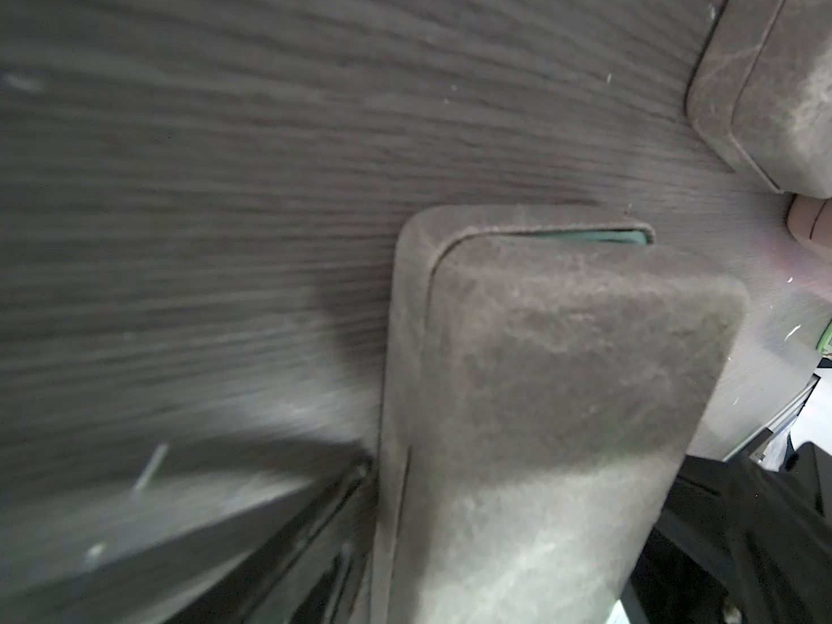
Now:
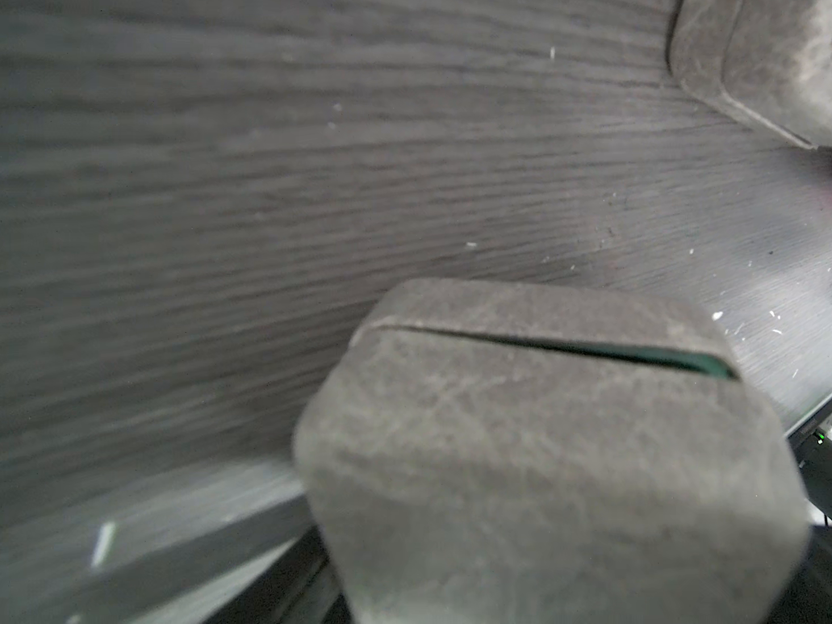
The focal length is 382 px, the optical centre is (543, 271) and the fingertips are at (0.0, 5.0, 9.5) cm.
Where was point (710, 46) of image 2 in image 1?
[724, 95]
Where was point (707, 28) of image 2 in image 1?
[723, 81]
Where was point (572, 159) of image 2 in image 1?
[606, 168]
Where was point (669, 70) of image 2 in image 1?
[684, 110]
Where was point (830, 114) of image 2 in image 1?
[806, 162]
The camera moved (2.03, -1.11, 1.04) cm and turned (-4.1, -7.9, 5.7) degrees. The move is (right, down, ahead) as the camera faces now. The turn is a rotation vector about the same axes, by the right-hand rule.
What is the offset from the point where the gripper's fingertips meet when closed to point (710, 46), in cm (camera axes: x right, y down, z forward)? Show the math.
Match in image 1: (724, 95)
Lens distortion: small
Without the rotation = (724, 95) rotated by (4.1, 7.9, -5.7) degrees = (780, 23)
Disparity in x = 780 − 710 = 70 px
Pixels from centre = 780 − 543 = 237 px
Depth = (focal length × move right − pixels from centre × move ahead) ÷ disparity = (382 × 2.03 − 237 × 1.04) ÷ 70 = (775.46 − 246.48) ÷ 70 = 528.98 ÷ 70 = 7.6 cm
Right of the camera ≈ 3.3 cm
Down from the camera ≈ -4.2 cm
From the fingertips = (right, down, depth) − fingertips = (3.3, -4.2, 7.6) − (0.0, 5.0, 9.5) = (3.3, -9.2, -1.9) cm
Between the fingers? no
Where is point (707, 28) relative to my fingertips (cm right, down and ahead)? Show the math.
Match in image 1: (723, 81)
Lens distortion: small
Without the rotation = (723, 81) rotated by (4.1, 7.9, -5.7) degrees = (778, 7)
Disparity in x = 778 − 707 = 71 px
Pixels from centre = 778 − 543 = 235 px
Depth = (focal length × move right − pixels from centre × move ahead) ÷ disparity = (382 × 2.03 − 235 × 1.04) ÷ 71 = (775.46 − 244.4) ÷ 71 = 531.06 ÷ 71 = 7.5 cm
Right of the camera ≈ 3.2 cm
Down from the camera ≈ -4.5 cm
From the fingertips = (right, down, depth) − fingertips = (3.2, -4.5, 7.5) − (0.0, 5.0, 9.5) = (3.2, -9.5, -2.0) cm
Between the fingers? no
